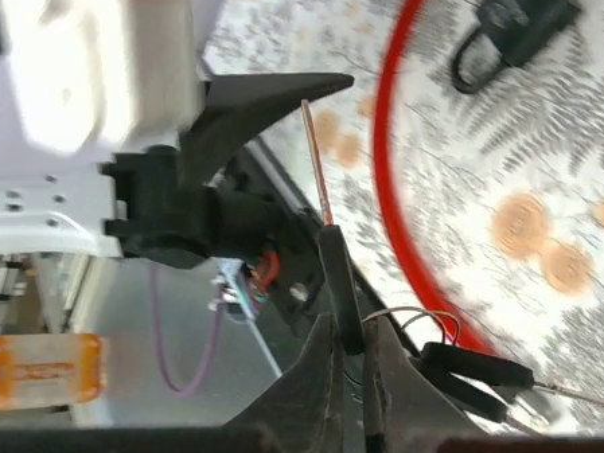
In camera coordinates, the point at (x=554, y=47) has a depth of 0.343 meters.
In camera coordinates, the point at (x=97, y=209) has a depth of 0.447 meters.
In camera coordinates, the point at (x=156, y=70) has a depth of 0.156 meters.
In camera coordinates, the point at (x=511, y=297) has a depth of 0.347 meters.
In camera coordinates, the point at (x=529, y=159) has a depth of 0.348 meters.
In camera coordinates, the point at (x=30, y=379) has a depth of 0.774 meters.
